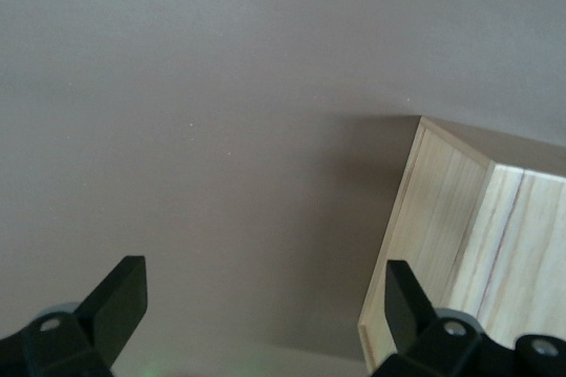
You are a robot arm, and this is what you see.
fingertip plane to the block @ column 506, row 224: 0.20 m
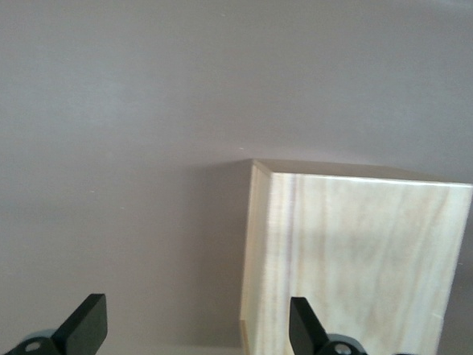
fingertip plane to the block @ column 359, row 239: 0.24 m
